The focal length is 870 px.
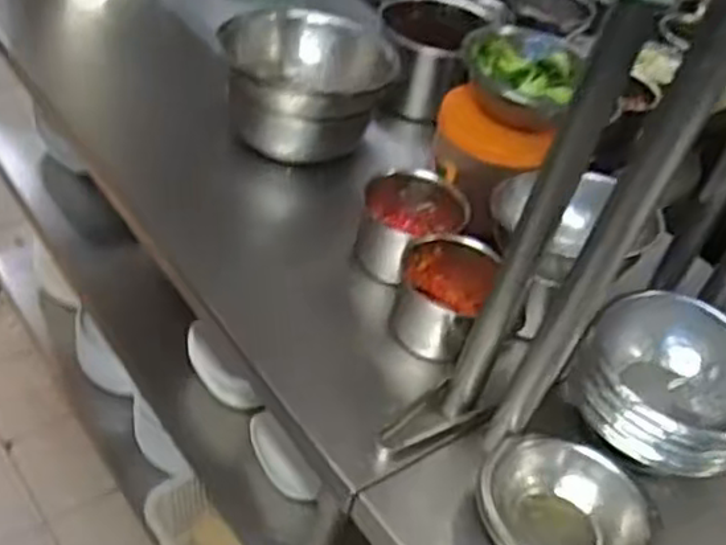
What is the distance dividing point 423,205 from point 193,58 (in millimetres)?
629

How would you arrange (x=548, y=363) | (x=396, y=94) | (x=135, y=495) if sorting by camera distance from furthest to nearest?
1. (x=135, y=495)
2. (x=396, y=94)
3. (x=548, y=363)

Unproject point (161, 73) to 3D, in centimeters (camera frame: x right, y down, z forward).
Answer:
(-34.4, -34.1, 146.3)

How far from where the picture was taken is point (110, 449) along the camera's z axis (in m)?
1.62

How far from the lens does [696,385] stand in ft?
2.82

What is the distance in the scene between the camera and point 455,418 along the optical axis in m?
0.85

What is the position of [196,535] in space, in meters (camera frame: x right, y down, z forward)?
(-0.273, 0.432, 1.403)

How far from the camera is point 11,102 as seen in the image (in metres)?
1.55

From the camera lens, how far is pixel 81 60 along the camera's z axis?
145.1 cm

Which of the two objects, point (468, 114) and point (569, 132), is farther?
point (468, 114)

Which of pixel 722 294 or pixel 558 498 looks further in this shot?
pixel 722 294

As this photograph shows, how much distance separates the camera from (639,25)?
603mm

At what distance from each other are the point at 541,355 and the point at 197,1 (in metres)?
0.96

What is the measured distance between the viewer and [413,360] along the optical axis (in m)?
0.96

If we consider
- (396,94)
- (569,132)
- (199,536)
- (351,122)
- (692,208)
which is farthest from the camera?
(199,536)

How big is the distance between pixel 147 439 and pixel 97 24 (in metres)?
0.73

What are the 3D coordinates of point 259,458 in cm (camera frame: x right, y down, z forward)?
(-14.1, 25.4, 117.6)

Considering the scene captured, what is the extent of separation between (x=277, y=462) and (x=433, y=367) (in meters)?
0.34

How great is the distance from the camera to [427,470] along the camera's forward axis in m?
0.92

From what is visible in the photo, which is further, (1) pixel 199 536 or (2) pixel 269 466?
(1) pixel 199 536

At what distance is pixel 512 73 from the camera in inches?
40.96

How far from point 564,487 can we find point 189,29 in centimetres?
101.6

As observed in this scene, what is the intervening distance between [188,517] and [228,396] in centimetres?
31.4
